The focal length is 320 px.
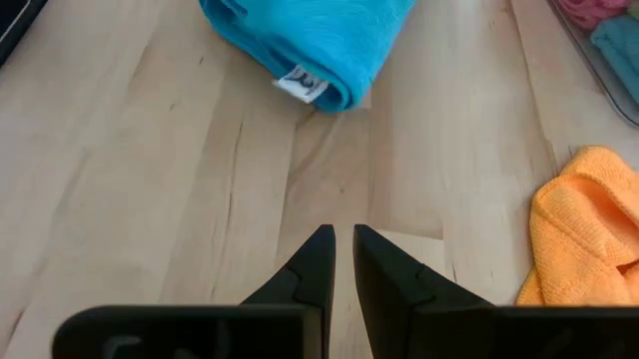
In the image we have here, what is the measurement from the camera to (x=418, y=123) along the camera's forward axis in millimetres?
214

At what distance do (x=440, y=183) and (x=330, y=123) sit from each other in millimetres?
77

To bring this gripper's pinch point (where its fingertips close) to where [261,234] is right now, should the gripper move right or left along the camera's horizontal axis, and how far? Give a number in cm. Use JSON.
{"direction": "left", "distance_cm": 3.8}

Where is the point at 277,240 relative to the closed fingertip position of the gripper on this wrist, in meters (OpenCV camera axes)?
(-0.031, 0.011, 0.050)

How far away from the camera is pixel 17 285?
0.414 feet

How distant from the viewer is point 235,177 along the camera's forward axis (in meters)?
0.167

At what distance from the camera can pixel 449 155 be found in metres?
0.210

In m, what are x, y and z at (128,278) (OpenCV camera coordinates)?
(-0.081, 0.041, 0.137)

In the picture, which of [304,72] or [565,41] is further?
[565,41]

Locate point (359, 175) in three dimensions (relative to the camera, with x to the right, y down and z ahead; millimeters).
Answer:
(24, -4, 187)

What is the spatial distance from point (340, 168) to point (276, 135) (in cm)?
4.1

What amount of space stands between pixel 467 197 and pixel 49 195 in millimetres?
218

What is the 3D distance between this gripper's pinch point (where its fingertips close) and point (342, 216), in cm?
6.4

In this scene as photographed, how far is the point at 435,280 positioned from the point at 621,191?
22.9 cm

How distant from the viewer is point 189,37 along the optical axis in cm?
19.6

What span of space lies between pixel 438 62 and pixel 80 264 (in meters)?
0.253

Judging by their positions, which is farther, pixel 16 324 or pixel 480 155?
pixel 480 155

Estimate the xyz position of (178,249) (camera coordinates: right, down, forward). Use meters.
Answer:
(-0.063, 0.031, 0.146)

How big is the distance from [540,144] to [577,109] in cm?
6.7

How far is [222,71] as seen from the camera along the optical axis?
0.192 metres

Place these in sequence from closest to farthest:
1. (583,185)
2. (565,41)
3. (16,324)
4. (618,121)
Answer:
1. (16,324)
2. (583,185)
3. (618,121)
4. (565,41)

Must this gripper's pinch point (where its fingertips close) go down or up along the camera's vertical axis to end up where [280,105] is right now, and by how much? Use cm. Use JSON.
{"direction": "up", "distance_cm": 6.4}

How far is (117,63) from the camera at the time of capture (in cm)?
17.7

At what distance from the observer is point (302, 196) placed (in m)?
0.172

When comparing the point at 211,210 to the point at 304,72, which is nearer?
the point at 211,210

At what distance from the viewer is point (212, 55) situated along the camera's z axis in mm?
195

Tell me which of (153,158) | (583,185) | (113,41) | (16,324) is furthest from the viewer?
(583,185)
